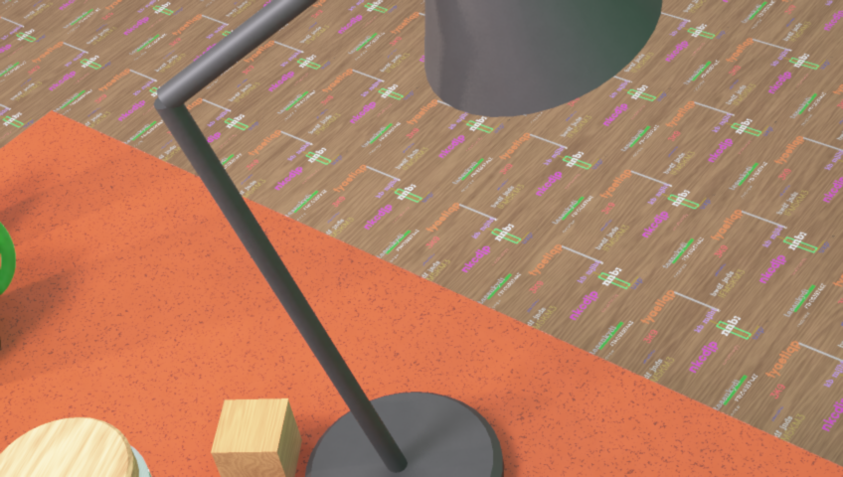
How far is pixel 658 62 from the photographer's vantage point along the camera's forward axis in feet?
7.815

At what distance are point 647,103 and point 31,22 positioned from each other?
4.061ft

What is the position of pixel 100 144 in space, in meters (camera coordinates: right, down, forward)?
(-0.253, -0.074, 1.122)

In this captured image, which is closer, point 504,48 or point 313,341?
point 504,48

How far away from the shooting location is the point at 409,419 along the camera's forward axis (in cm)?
84.6

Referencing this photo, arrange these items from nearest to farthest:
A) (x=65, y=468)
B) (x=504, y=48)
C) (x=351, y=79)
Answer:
1. (x=504, y=48)
2. (x=65, y=468)
3. (x=351, y=79)

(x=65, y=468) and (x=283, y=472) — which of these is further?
(x=283, y=472)

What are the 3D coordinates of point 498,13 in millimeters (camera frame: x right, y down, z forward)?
(32, -93, 590)

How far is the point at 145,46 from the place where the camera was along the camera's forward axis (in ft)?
8.705

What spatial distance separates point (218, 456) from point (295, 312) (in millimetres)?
148

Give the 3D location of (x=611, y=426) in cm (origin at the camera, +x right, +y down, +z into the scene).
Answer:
(11.3, 11.2, 84.2)

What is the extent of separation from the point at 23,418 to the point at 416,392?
0.261 meters

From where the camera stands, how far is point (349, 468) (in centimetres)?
82.7

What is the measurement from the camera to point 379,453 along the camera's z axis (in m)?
0.808

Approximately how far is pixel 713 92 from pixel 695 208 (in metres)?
0.276

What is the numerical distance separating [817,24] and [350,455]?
1.778 meters

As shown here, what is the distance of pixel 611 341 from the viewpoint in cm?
194.7

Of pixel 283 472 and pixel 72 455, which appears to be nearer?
pixel 72 455

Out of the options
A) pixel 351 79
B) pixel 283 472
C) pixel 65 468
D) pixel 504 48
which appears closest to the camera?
pixel 504 48

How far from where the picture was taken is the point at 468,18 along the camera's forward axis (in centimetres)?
59.8

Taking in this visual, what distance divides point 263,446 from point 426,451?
0.094 m

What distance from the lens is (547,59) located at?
1.955 feet

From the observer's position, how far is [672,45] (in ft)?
7.907
